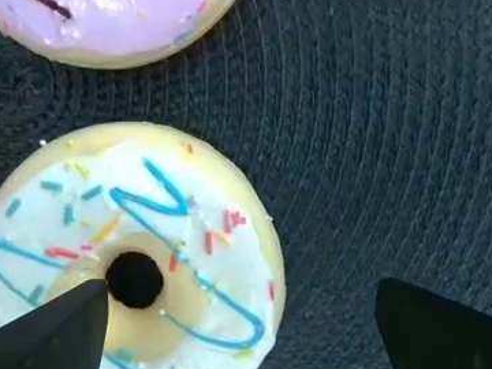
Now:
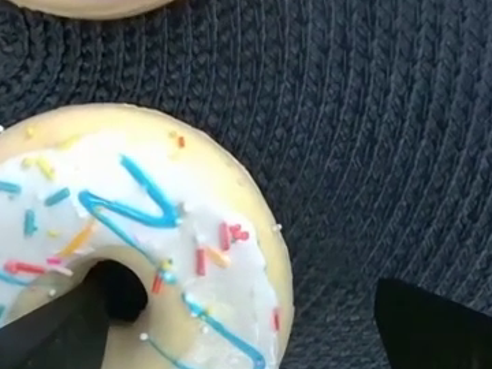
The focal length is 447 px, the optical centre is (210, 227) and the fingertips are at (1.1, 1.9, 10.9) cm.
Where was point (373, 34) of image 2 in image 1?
[335, 78]
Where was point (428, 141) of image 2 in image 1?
[383, 163]
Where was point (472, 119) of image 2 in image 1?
[417, 145]
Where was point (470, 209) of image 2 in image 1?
[421, 219]
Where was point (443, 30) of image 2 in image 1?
[390, 75]
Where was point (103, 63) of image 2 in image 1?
[115, 103]
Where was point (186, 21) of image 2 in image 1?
[183, 68]
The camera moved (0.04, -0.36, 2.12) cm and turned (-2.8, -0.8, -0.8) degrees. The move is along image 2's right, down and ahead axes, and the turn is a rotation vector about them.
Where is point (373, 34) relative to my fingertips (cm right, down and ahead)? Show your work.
Match in image 1: (335, 78)
Lens distortion: small
With the camera's turn undone = (335, 78) rotated by (2.8, 0.8, 0.8) degrees = (346, 54)
Disparity in x = 346 - 373 = -27 px
Pixels from centre = 346 - 210 = 136 px
Depth = (focal length * move right - pixels from centre * move ahead) / disparity = (447 * 0.04 - 136 * 2.12) / (-27) = (17.88 - 288.32) / (-27) = -270.44 / (-27) = 10.0 cm
Right of the camera = (x - centre x) * depth / focal length = (373 - 210) * 10.0 / 447 = 3.6 cm
Down from the camera = (y - centre y) * depth / focal length = (34 - 227) * 10.0 / 447 = -4.3 cm
Offset = (right, down, depth) - fingertips = (3.6, -4.3, 10.0) - (1.1, 1.9, 10.9) = (2.5, -6.2, -0.9) cm
Is that point where the fingertips would close? no
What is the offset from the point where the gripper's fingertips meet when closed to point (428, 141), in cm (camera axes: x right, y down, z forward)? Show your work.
Match in image 1: (383, 163)
Lens distortion: small
With the camera's turn undone = (383, 163) rotated by (2.8, 0.8, 0.8) degrees = (393, 143)
Disparity in x = 393 - 428 = -35 px
Pixels from centre = 393 - 210 = 183 px
Depth = (focal length * move right - pixels from centre * move ahead) / disparity = (447 * 0.04 - 183 * 2.12) / (-35) = (17.88 - 387.96) / (-35) = -370.08 / (-35) = 10.6 cm
Right of the camera = (x - centre x) * depth / focal length = (428 - 210) * 10.6 / 447 = 5.2 cm
Down from the camera = (y - centre y) * depth / focal length = (141 - 227) * 10.6 / 447 = -2.0 cm
Offset = (right, down, depth) - fingertips = (5.2, -2.0, 10.6) - (1.1, 1.9, 10.9) = (4.1, -3.9, -0.3) cm
Is that point where the fingertips would close? no
